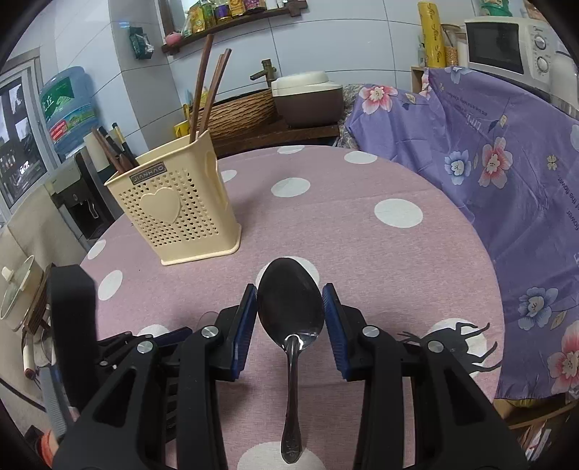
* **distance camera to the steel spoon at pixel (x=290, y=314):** 12.0 cm
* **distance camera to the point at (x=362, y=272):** 23.1 cm
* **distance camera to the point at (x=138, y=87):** 66.7 cm
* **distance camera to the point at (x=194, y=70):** 88.2 cm
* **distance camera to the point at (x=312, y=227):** 30.1 cm
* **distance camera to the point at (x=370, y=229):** 27.7 cm
